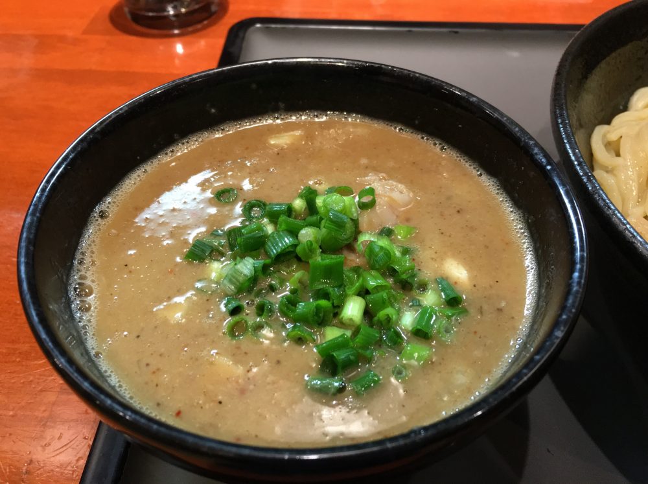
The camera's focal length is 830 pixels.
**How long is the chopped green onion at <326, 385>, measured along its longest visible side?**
12 millimeters.

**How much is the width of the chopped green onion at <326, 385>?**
5 millimeters.

